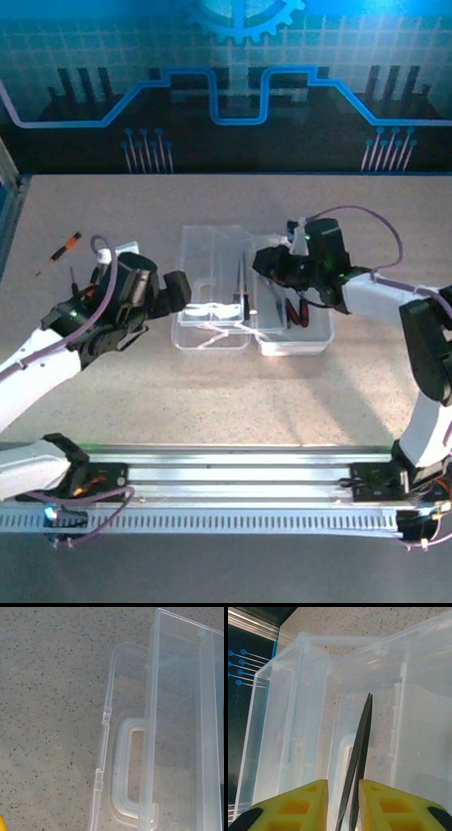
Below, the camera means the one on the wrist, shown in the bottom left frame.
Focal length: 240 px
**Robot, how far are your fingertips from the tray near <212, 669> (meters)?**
approximately 0.190 meters

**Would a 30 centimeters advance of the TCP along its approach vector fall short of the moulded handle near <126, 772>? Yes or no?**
no

